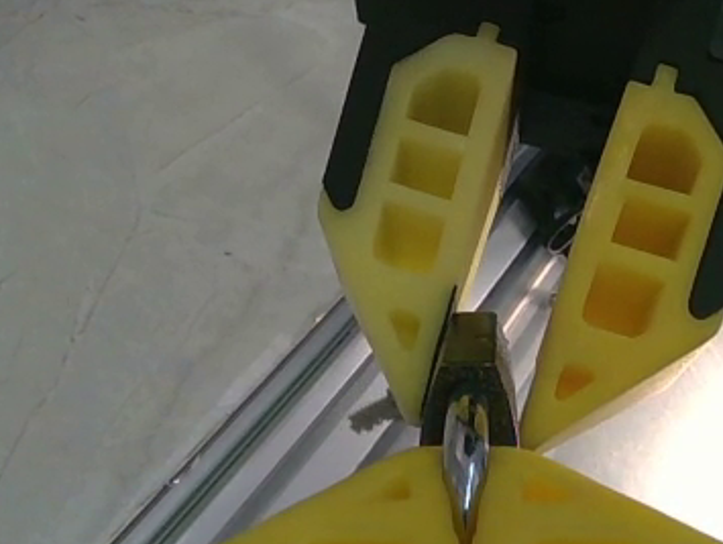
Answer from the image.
(1) how far past the surface at 121,418 is the surface at 347,359, depth-wise
Measure in metres.
Solution: 0.061
(2) Say the depth of the surface at 495,355. Measure in metres.
Solution: 0.109
(3) How far off is the surface at 495,355 from the surface at 575,131 (metres)?
Solution: 0.073
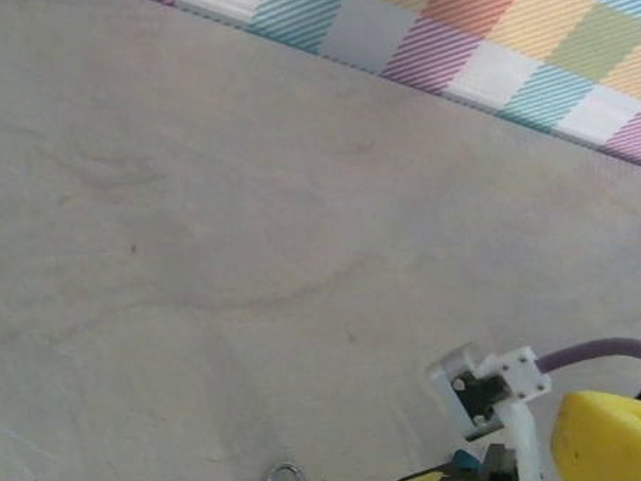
(4) how far past the surface at 10,473 is the surface at 355,428, depth-wise
Measure in metres.
Solution: 0.110
(5) Say the depth of the surface at 98,136. Measure in metres.
Solution: 0.450
(6) How far off is the surface at 10,473 from the surface at 392,6 (metres)?
Solution: 0.565
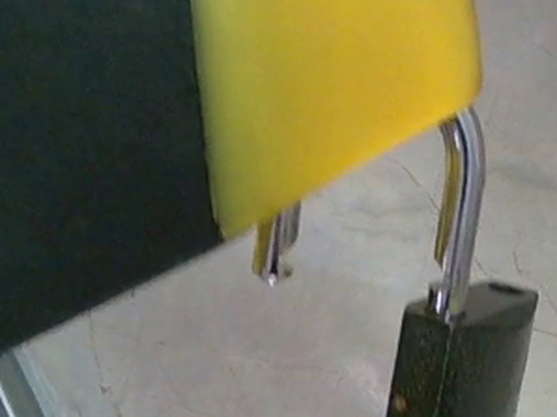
(7) how far past the surface at 159,253 is the surface at 303,298, depth-wise
Measure in metres.
Solution: 0.156
(8) Say the depth of the surface at 257,85. Measure in metres.
Solution: 0.063
(9) How far off is the surface at 417,249 from the surface at 159,253 (metres)?
Solution: 0.146
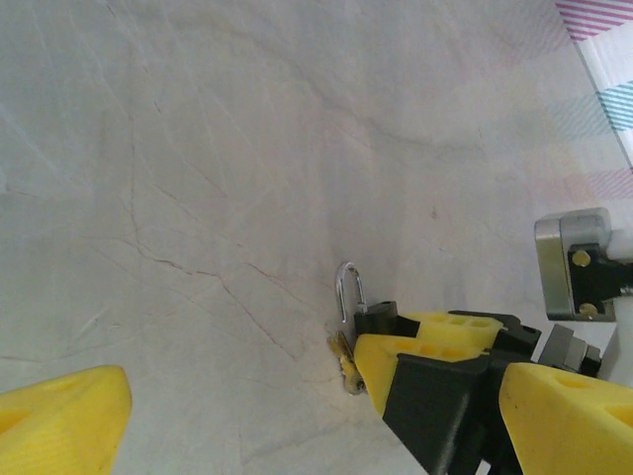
(10) Say the depth of the surface at 107,58. Measure in metres.
Solution: 0.151
(11) How far off is the surface at 61,67 from the surface at 503,429 (metres)?
Solution: 0.213
